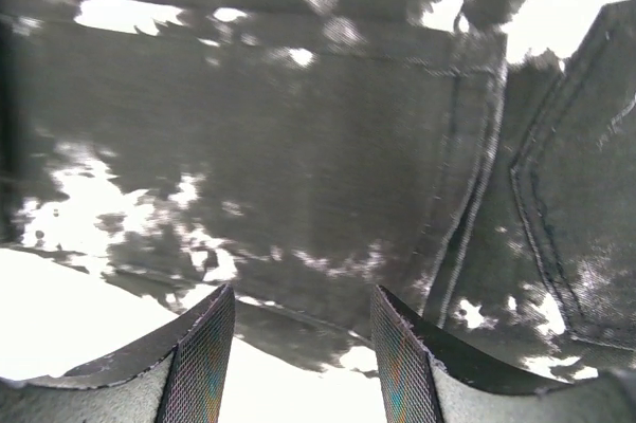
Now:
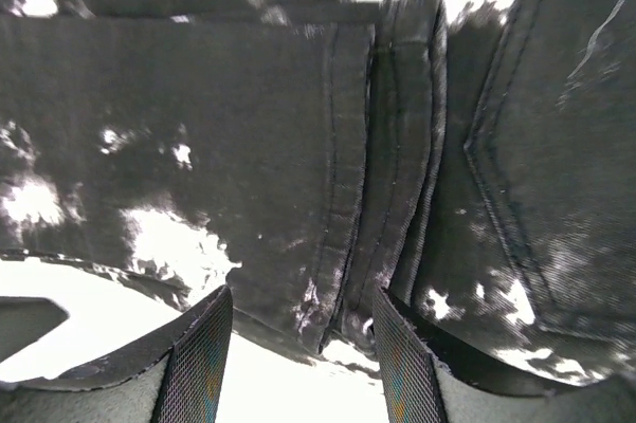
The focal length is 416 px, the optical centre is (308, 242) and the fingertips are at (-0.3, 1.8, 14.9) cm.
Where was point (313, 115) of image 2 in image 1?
[363, 125]
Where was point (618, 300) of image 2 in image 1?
out of view
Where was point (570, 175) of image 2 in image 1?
[600, 205]
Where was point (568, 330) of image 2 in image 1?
[596, 340]
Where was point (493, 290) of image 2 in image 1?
[525, 303]
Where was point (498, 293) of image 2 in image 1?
[530, 306]
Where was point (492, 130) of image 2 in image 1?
[538, 159]
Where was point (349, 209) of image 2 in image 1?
[386, 219]
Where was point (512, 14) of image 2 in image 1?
[572, 62]
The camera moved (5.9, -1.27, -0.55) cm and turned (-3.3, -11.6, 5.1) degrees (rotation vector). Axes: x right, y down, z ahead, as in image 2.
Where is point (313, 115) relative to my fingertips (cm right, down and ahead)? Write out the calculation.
In image 1: (363, 125)
Lens distortion: small
With the camera's turn undone = (363, 125) rotated by (3.3, 11.6, -5.1) degrees = (441, 84)
Parallax in x = 441 − 313 = 128 px
Pixels from centre = 441 − 308 = 133 px
Depth = (focal length × move right − pixels from centre × move ahead) / parallax = (416 × 5.9 − 133 × (-0.55)) / 128 = (2454.4 − (-73.15)) / 128 = 2527.55 / 128 = 19.7 cm
Right of the camera = (x − centre x) × depth / focal length = (313 − 308) × 19.7 / 416 = 0.2 cm
Down from the camera = (y − centre y) × depth / focal length = (115 − 242) × 19.7 / 416 = -6.0 cm
Offset = (right, down, depth) − fingertips = (0.2, -6.0, 19.7) − (-0.3, 1.8, 14.9) = (0.5, -7.8, 4.8) cm
Between the fingers? no
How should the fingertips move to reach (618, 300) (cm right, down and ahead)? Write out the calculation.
In image 1: out of view, so can't triangulate
Depth by eye ≈ 14.5 cm
Right of the camera ≈ 11.0 cm
Down from the camera ≈ 2.1 cm
Offset = (right, down, depth) − fingertips = (11.0, 2.1, 14.5) − (-0.3, 1.8, 14.9) = (11.3, 0.3, -0.4) cm
Between the fingers? no
